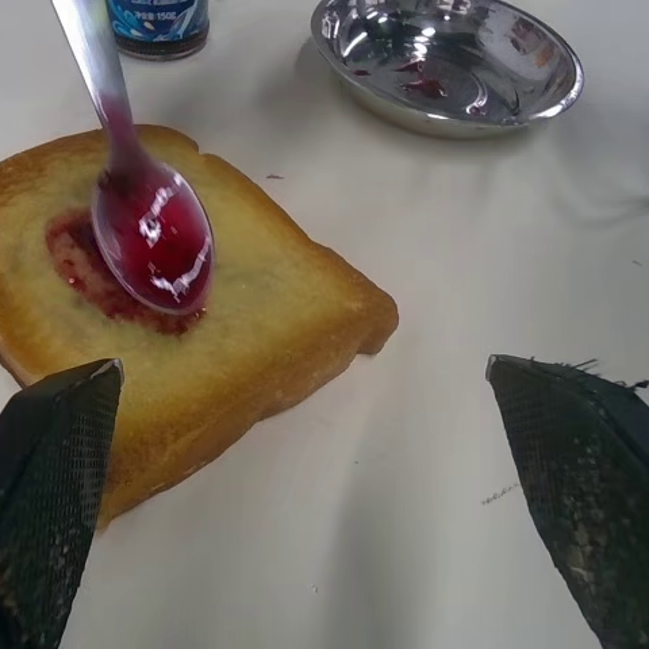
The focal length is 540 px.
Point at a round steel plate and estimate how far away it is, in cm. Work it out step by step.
Pixel: (445, 69)
Edge pixels: (331, 69), (582, 69)
Size in the image = 582 - 331 = 251 px
True size ~ 12.7 cm
Depth = focal length * true size / size in the image = 540 * 12.7 / 251 = 27.3 cm
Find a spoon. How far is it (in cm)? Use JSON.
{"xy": [138, 203], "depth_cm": 13.9}
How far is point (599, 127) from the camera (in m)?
0.286
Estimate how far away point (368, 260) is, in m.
0.215
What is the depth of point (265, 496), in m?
0.156
